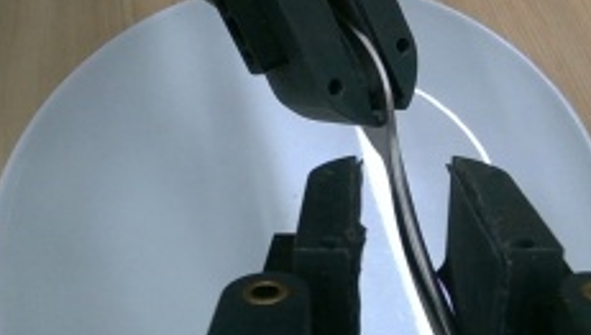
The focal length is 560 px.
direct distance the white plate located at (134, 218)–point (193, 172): 0.026 m
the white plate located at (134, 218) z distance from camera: 0.200 m
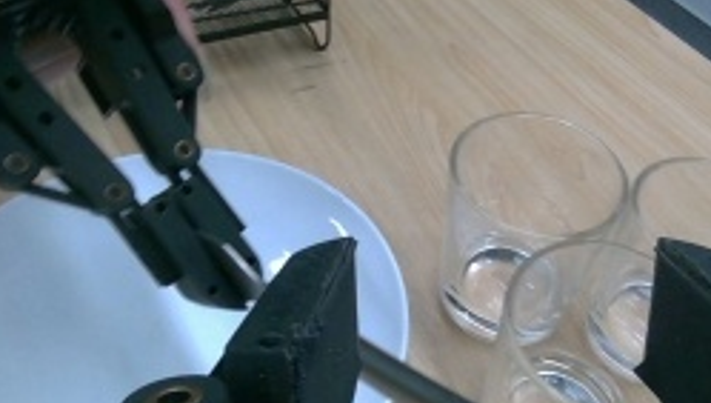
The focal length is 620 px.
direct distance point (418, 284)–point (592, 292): 0.087 m
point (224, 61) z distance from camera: 0.433 m
